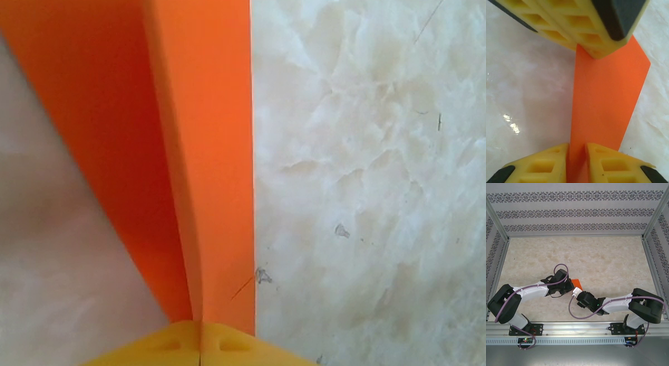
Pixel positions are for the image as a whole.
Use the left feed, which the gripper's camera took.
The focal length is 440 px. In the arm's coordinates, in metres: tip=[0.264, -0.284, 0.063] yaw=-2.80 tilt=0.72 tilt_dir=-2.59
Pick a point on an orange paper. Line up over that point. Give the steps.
Orange paper: at (116, 113)
Spot straight below the gripper: (94, 261)
Error right in the image ~ 0.009 m
Error up in the image ~ 0.043 m
Image right, in the arm's axes = (cos(yaw), sin(yaw)) = (cos(-2.80), sin(-2.80)) = (-0.942, -0.335)
Image up, in the arm's axes = (-sin(yaw), cos(yaw)) = (0.335, -0.942)
Move = error right * image right + error up * image up = 0.009 * (-0.942, -0.335) + 0.043 * (0.335, -0.942) = (0.006, -0.044) m
Goal = tip + move = (0.264, -0.284) + (0.006, -0.044) = (0.270, -0.328) m
Distance to move = sqrt(0.006**2 + (-0.044)**2) = 0.044 m
Lined up already (within 0.02 m)? 0.044 >= 0.02, so no
